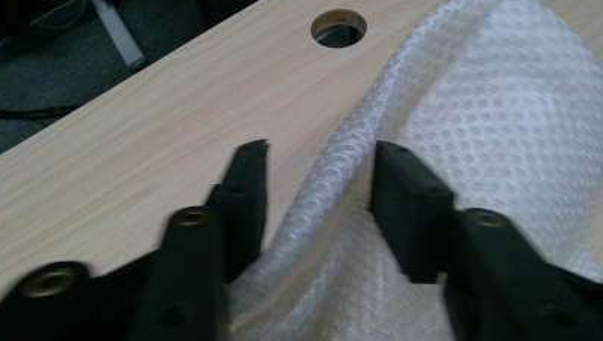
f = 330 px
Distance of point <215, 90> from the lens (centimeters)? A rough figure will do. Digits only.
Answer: 27
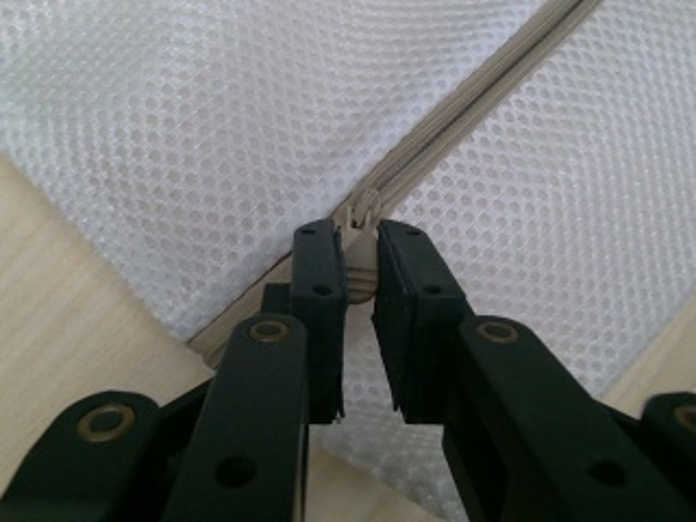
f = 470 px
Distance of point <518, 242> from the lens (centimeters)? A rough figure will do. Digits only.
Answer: 13
